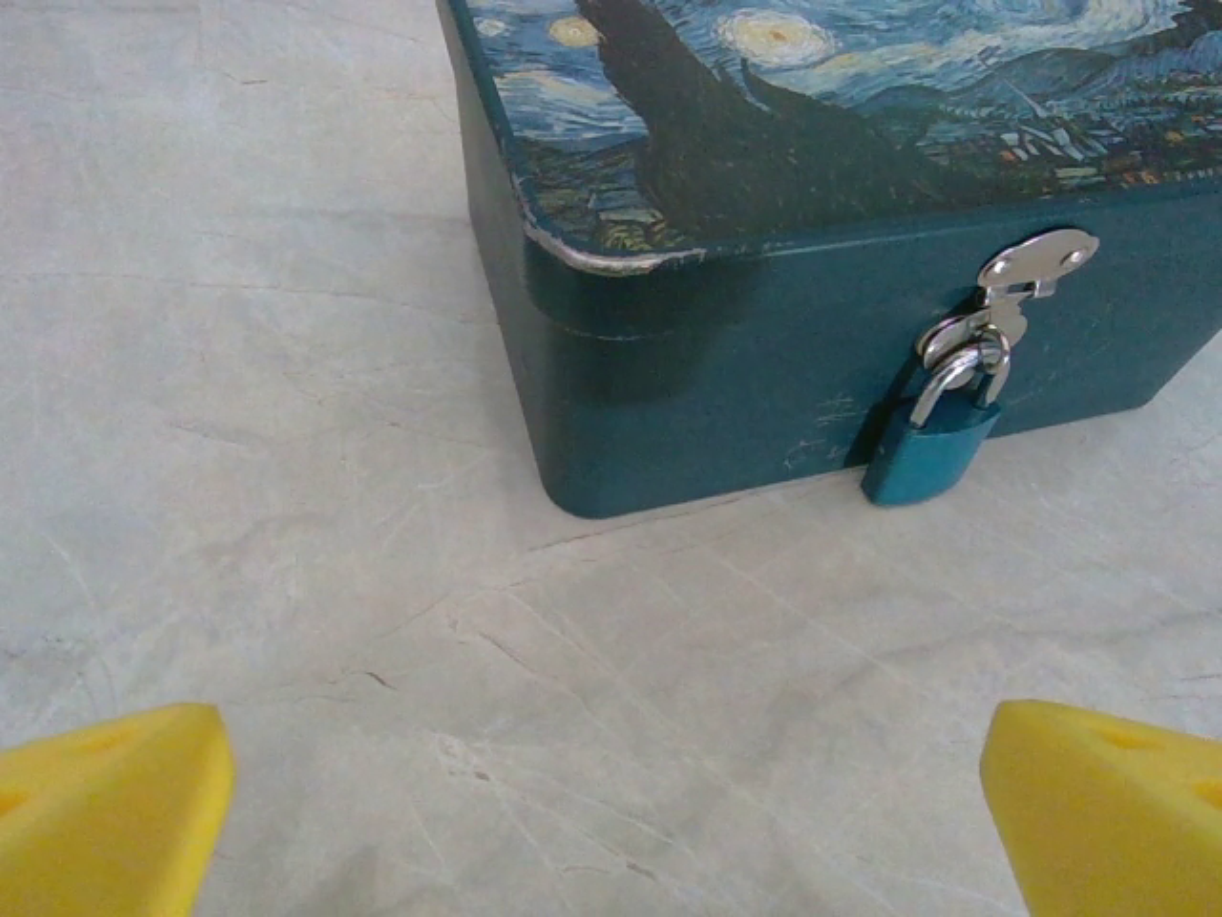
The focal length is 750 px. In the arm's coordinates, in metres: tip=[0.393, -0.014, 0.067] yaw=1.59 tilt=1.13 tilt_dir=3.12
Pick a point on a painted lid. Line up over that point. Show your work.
Painted lid: pixel (680, 125)
Going straight down, the gripper lands at: (584, 833)
Error right in the image ~ 0.012 m
Error up in the image ~ 0.096 m
Image right, in the arm's axes = (cos(yaw), sin(yaw)) = (cos(1.59), sin(1.59)) = (-0.019, 1.000)
Image up, in the arm's axes = (-sin(yaw), cos(yaw)) = (-1.000, -0.019)
Move = error right * image right + error up * image up = 0.012 * (-0.019, 1.000) + 0.096 * (-1.000, -0.019) = (-0.096, 0.010) m
Goal = tip + move = (0.393, -0.014) + (-0.096, 0.010) = (0.297, -0.004) m
Distance to move = sqrt((-0.096)**2 + 0.010**2) = 0.097 m
Lined up before the move (within 0.02 m)? 0.097 >= 0.02, so no
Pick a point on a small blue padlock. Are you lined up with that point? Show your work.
Small blue padlock: pixel (930, 440)
Going straight down, the gripper lands at: (584, 833)
Error right in the image ~ 0.071 m
Error up in the image ~ 0.071 m
Image right, in the arm's axes = (cos(yaw), sin(yaw)) = (cos(1.59), sin(1.59)) = (-0.019, 1.000)
Image up, in the arm's axes = (-sin(yaw), cos(yaw)) = (-1.000, -0.019)
Move = error right * image right + error up * image up = 0.071 * (-0.019, 1.000) + 0.071 * (-1.000, -0.019) = (-0.072, 0.070) m
Goal = tip + move = (0.393, -0.014) + (-0.072, 0.070) = (0.321, 0.056) m
Distance to move = sqrt((-0.072)**2 + 0.070**2) = 0.100 m
Lined up (within 0.02 m)? 0.100 >= 0.02, so no
